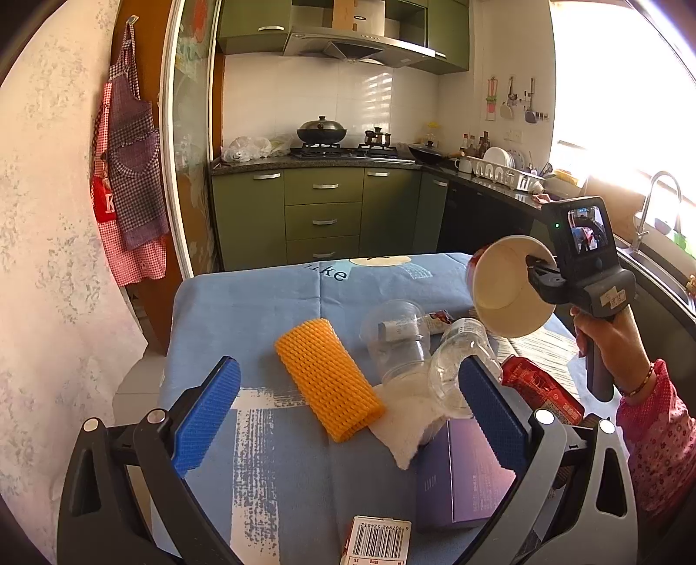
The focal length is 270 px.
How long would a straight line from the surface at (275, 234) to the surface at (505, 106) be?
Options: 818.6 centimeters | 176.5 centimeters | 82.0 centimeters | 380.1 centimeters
176.5 centimeters
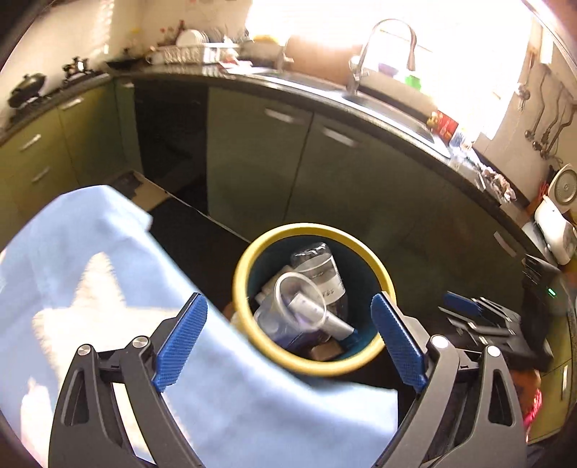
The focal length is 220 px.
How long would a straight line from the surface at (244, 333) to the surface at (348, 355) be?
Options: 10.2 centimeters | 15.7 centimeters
15.7 centimeters
